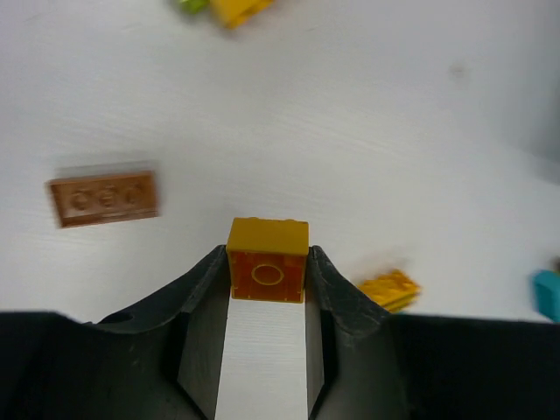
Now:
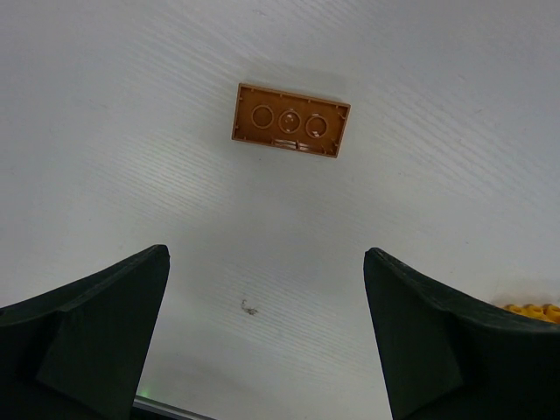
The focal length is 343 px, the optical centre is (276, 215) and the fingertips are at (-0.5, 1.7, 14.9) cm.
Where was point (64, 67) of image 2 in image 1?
out of view
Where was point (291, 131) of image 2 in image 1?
[111, 206]
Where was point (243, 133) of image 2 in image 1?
[71, 219]
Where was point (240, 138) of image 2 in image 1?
[70, 225]
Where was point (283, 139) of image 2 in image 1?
[109, 213]
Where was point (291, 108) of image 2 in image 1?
[103, 188]
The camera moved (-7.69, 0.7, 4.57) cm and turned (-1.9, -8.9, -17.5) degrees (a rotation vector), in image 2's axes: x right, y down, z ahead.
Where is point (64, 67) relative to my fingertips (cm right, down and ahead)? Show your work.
Same point in image 1: out of view, so can't triangulate
Estimated depth ≈ 19.1 cm
Right of the camera ≈ -12.0 cm
Down from the camera ≈ -8.3 cm
From the fingertips = (right, down, depth) − fingertips = (-12.0, -8.3, 19.1) − (-0.5, 1.7, 14.9) = (-11.5, -10.0, 4.2) cm
Between the fingers? no
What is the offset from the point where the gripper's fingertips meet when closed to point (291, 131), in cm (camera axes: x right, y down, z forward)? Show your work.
Same point in image 1: (111, 206)
Lens distortion: small
With the camera's turn undone = (111, 206) rotated by (1.9, 8.9, 17.5) degrees = (183, 157)
Parallax in x = 183 − 291 = -108 px
Pixels from centre = 183 − 276 = -93 px
Depth = (focal length × move right − pixels from centre × move ahead) / parallax = (343 × (-7.69) − (-93) × 4.57) / (-108) = (-2637.67 − (-425.01)) / (-108) = -2212.66 / (-108) = 20.5 cm
Right of the camera = (x − centre x) × depth / focal length = (291 − 276) × 20.5 / 343 = 0.9 cm
Down from the camera = (y − centre y) × depth / focal length = (131 − 215) × 20.5 / 343 = -5.0 cm
From the fingertips = (right, down, depth) − fingertips = (0.9, -5.0, 20.5) − (-0.5, 1.7, 14.9) = (1.4, -6.7, 5.6) cm
Between the fingers? no
